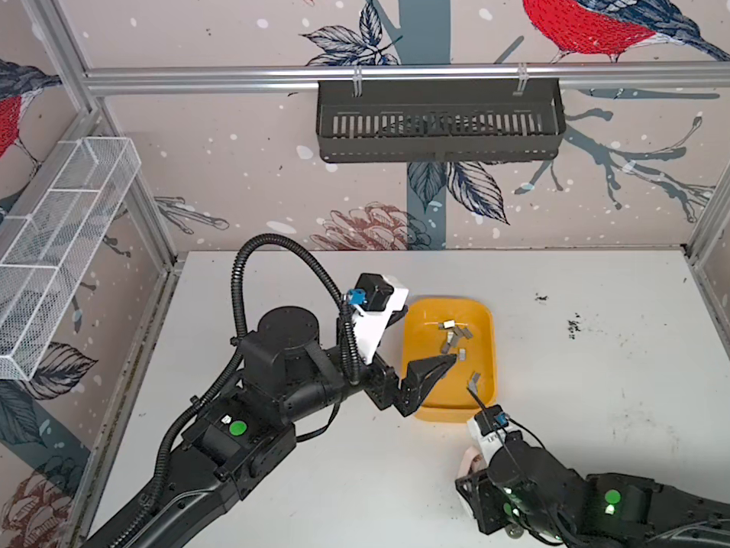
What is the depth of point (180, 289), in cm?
118.8
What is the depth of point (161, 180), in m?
1.123
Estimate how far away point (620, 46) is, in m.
0.935
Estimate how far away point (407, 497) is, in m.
0.891
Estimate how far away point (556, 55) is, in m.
0.954
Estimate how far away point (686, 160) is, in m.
1.087
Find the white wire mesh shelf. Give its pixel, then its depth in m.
(88, 175), 0.929 m
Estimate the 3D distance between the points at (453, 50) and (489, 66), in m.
0.067
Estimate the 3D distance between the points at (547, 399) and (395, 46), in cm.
67.1
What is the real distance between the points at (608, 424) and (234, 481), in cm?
70.1
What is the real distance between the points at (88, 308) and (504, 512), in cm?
78.7
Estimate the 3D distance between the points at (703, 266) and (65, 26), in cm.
132.3
